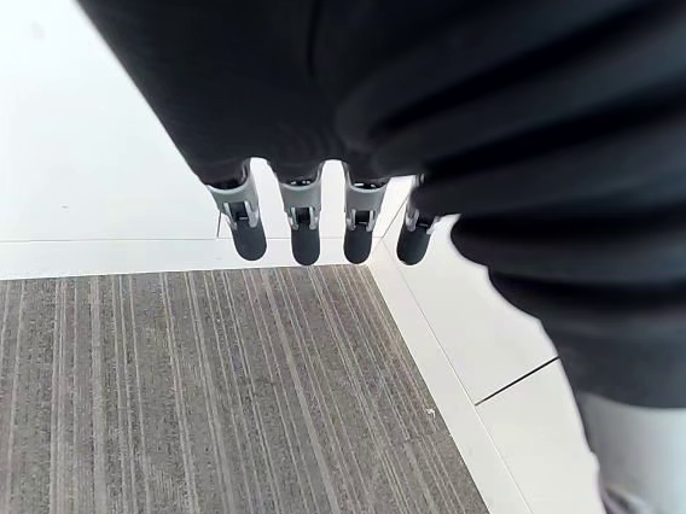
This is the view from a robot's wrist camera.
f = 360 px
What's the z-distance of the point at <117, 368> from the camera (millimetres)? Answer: Roughly 574 mm from the viewpoint.
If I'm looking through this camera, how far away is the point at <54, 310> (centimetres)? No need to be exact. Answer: The depth is 59 cm.
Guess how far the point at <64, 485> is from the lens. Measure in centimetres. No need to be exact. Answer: Close to 47 cm.
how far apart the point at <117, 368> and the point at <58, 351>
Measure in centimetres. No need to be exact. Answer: 9 cm
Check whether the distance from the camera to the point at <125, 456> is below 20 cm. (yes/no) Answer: no
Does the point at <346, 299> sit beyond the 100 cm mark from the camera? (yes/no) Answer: no
